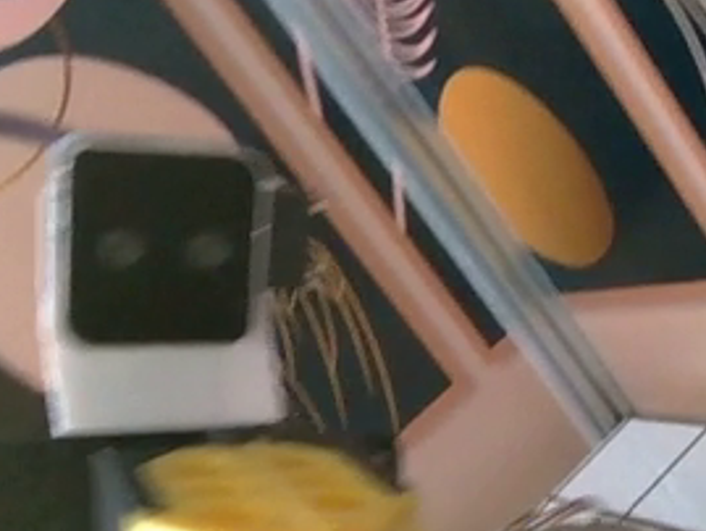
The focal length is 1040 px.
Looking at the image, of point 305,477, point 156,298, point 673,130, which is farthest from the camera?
point 673,130

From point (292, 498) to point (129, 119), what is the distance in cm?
67.1

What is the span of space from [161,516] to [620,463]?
70.1 centimetres

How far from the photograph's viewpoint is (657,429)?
81.8 centimetres

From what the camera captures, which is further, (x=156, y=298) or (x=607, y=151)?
(x=607, y=151)

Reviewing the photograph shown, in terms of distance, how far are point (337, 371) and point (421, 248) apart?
5.01 inches

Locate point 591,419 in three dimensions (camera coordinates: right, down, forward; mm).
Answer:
(211, 136, 906)

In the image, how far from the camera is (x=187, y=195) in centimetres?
21.5

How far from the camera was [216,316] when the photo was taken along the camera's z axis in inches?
8.79

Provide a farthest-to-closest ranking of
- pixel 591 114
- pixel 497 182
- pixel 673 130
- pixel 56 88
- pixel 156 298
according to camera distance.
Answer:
1. pixel 497 182
2. pixel 56 88
3. pixel 591 114
4. pixel 673 130
5. pixel 156 298

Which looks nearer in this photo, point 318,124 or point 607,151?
point 607,151

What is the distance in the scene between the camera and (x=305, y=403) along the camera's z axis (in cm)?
83.6

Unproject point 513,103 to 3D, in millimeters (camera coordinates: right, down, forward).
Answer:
(114, -113, 755)

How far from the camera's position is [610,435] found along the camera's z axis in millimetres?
862

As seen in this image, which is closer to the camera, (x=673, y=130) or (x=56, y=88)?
(x=673, y=130)

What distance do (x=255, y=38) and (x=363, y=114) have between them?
0.104 m

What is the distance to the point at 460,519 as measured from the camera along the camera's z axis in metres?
0.872

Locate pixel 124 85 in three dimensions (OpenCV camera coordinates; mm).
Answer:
(-173, -135, 805)

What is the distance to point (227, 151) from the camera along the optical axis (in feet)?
0.715

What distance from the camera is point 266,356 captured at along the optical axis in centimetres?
23.1

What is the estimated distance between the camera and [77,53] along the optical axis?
0.794 m

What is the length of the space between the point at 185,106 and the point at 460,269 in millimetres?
265

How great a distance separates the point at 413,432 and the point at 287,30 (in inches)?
13.47
